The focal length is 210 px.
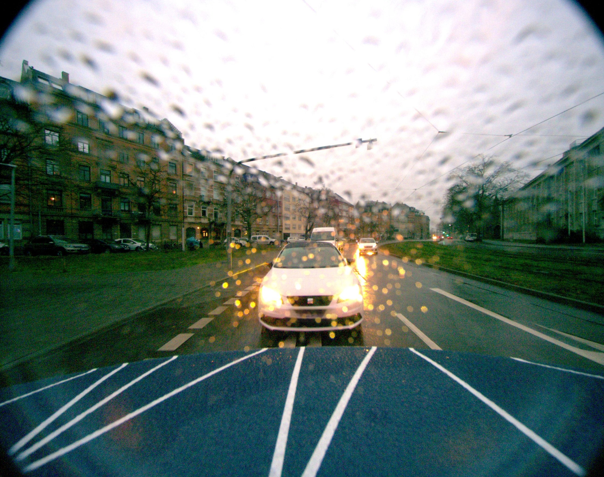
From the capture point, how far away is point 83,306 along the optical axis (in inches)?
203

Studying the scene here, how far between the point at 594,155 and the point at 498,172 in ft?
41.0

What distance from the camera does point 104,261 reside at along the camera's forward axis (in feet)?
45.7

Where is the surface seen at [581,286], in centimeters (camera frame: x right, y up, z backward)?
(784, -127, -597)

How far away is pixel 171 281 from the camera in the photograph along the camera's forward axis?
26.8 ft

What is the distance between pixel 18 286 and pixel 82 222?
2697cm

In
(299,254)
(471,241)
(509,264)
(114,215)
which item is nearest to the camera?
(299,254)

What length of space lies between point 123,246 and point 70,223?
44.5 feet

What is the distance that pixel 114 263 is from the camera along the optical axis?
42.2 feet

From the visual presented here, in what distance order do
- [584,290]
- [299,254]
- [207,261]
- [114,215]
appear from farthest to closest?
[114,215], [207,261], [584,290], [299,254]

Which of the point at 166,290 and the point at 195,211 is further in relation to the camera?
the point at 195,211

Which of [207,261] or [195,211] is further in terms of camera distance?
[195,211]

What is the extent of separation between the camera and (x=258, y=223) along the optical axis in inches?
2002

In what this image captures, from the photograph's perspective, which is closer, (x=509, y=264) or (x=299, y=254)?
(x=299, y=254)

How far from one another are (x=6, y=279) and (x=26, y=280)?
902 mm

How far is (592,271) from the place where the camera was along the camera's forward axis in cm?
834

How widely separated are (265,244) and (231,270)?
84.1 feet

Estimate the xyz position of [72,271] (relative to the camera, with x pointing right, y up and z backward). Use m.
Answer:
(-10.77, -1.44, -9.89)

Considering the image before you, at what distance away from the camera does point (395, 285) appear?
7.04 meters

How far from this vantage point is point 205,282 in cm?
826

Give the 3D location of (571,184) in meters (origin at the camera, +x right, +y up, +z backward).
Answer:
(37.94, 7.91, -30.00)

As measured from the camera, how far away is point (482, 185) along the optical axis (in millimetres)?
43921

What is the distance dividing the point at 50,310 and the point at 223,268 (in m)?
6.65
